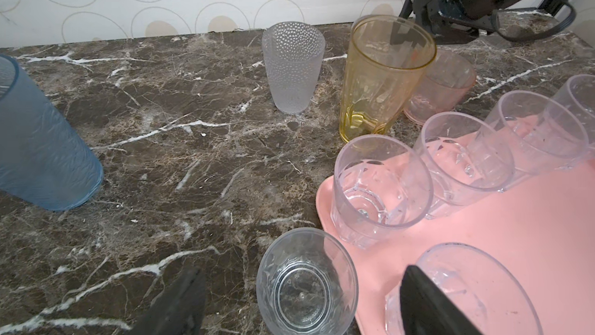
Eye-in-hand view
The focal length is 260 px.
Is the frosted whitish dimpled tumbler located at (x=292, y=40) narrow enough for the robot's fingers, which open to 12 centimetres? Return JSON.
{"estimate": true}

In terms of the image's left and right, which way does the frosted whitish dimpled tumbler go to reach the salmon-pink rectangular tray located at (x=573, y=232)? Return JSON.
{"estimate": "right"}

If the robot picked up the salmon-pink rectangular tray located at (x=573, y=232) and carried it over to the frosted whitish dimpled tumbler, would it move up or down in the image? Return JSON.
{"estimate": "up"}

